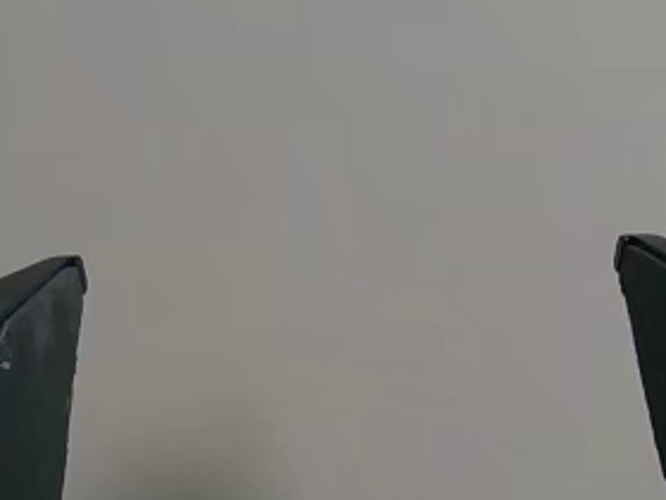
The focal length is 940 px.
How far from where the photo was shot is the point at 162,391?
19.9cm

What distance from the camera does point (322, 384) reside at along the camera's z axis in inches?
7.96

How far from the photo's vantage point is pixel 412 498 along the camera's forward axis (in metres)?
0.184

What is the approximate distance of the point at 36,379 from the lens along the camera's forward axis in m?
0.102
